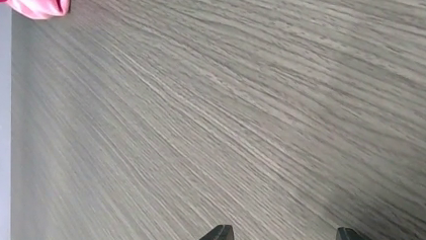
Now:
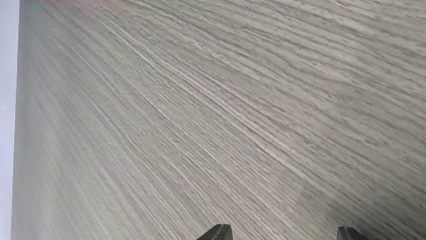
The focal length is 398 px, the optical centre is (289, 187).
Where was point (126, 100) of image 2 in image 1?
[135, 131]
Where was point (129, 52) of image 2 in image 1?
[136, 80]
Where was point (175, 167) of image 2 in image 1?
[194, 208]
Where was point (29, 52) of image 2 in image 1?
[24, 70]
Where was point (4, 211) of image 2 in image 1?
[2, 230]
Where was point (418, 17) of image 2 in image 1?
out of view
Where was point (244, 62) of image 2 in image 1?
[273, 103]
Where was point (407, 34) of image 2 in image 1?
out of view
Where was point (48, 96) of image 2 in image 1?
[46, 118]
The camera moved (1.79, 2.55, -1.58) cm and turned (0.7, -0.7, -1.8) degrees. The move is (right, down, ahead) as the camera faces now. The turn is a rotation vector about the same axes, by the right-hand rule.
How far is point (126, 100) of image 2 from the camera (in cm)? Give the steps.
Match in image 1: (135, 131)
Lens distortion: small
With the camera's turn undone = (135, 131) rotated by (-0.7, 0.7, 1.8) degrees = (143, 131)
Disparity in y = 131 - 100 = 31 px
Pixels from centre = 131 - 187 = -56 px
Depth = (focal length * move down - pixels from centre * move ahead) / disparity = (398 * 2.55 - (-56) * (-1.58)) / 31 = (1014.9 - 88.48) / 31 = 926.42 / 31 = 29.9 cm
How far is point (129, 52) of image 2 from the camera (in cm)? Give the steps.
Match in image 1: (136, 80)
Lens distortion: small
With the camera's turn undone = (136, 80) rotated by (-0.7, 0.7, 1.8) degrees = (145, 81)
Disparity in y = 81 - 52 = 29 px
Pixels from centre = 81 - 187 = -106 px
Depth = (focal length * move down - pixels from centre * move ahead) / disparity = (398 * 2.55 - (-106) * (-1.58)) / 29 = (1014.9 - 167.48) / 29 = 847.42 / 29 = 29.2 cm
